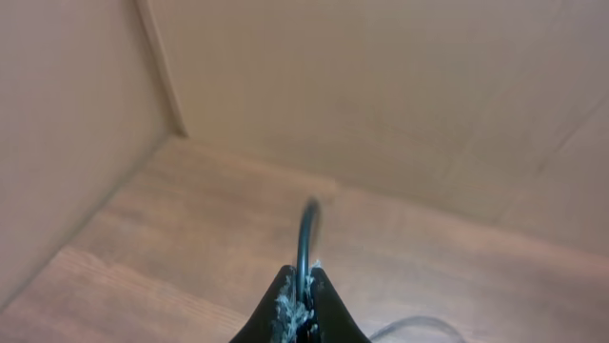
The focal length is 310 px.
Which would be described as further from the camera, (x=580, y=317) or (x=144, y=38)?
(x=144, y=38)

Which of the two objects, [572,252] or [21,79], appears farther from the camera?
[572,252]

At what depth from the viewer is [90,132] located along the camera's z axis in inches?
25.90

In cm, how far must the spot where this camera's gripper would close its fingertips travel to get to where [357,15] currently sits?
49.0

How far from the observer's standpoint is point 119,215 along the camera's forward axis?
0.692m

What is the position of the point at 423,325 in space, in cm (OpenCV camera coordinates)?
(21.6, 27.9, 55.9)

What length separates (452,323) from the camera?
0.562 meters

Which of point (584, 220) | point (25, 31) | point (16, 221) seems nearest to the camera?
point (25, 31)

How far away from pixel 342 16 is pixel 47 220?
694 millimetres

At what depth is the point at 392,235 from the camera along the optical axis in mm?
679

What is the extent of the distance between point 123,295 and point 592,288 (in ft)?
3.008

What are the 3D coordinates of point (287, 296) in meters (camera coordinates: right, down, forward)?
(-0.004, 0.031, 0.076)

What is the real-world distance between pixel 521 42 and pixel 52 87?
0.782m

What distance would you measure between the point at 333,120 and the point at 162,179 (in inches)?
17.62

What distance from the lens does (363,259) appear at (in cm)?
64.0

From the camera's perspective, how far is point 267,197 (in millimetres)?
736

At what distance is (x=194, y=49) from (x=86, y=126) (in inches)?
11.03

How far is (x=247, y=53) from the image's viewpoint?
60.7cm

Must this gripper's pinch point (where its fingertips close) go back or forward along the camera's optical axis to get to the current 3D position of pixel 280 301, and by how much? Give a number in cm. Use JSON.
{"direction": "back", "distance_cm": 2.5}

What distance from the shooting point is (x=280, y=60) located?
1.941 ft

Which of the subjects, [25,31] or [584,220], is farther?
[584,220]

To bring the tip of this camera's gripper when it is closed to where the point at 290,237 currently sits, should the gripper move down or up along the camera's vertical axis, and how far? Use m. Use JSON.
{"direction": "down", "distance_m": 0.108}

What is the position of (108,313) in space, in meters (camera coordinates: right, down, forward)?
(-0.356, 0.257, 0.555)

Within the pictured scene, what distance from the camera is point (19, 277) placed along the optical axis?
1.941 feet

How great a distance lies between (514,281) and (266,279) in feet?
1.630

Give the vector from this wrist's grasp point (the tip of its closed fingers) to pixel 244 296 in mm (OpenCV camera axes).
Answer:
(-115, 202, 487)

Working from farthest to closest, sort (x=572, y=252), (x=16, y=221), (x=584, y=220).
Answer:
1. (x=572, y=252)
2. (x=584, y=220)
3. (x=16, y=221)
